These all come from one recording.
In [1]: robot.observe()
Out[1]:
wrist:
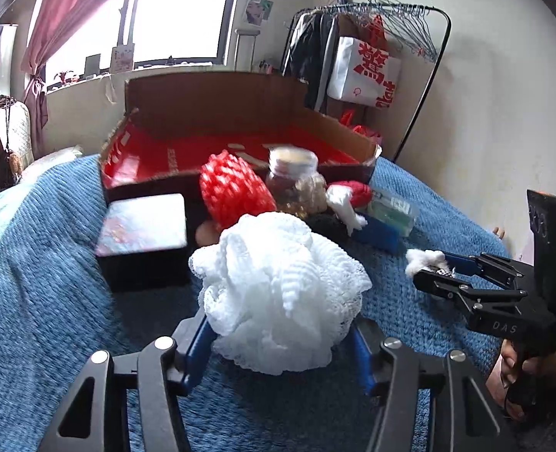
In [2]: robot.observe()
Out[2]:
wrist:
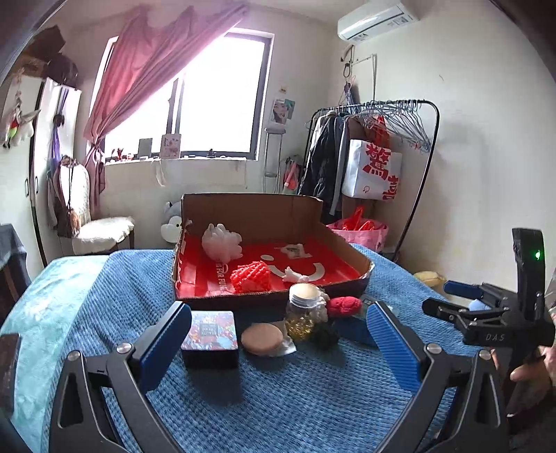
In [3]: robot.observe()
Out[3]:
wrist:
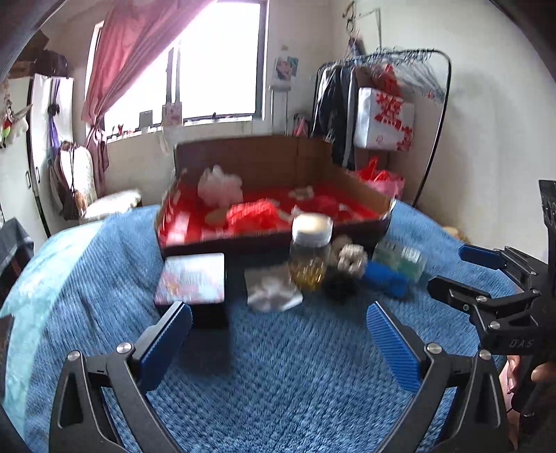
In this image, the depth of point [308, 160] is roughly 50.3 cm.
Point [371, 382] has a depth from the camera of 14.0 cm.
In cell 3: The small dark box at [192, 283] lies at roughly 19.0 cm from the camera.
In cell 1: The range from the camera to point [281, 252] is 9.6 cm.
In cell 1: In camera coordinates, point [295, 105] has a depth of 47.7 cm.
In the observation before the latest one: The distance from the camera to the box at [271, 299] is 33.1 cm.
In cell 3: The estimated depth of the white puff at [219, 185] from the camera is 37.6 cm.
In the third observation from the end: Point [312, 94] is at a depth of 100.4 cm.
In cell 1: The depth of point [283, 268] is 8.9 cm.
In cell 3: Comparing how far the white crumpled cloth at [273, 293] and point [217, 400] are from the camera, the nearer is point [217, 400].
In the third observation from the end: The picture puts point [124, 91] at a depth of 29.3 cm.
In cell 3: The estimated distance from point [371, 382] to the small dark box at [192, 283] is 18.6 cm.
